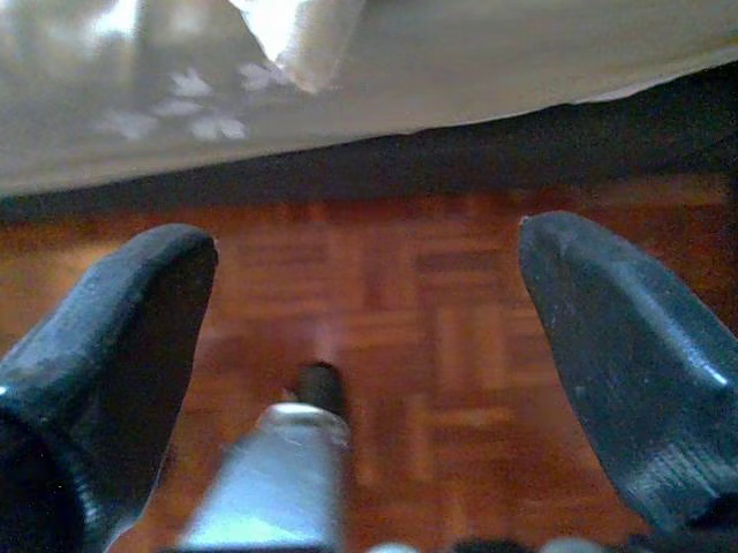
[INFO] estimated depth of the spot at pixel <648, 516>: 6.6 centimetres
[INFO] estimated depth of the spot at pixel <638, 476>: 6.7 centimetres
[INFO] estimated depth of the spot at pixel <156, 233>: 8.3 centimetres
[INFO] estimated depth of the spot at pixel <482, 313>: 67.7 centimetres
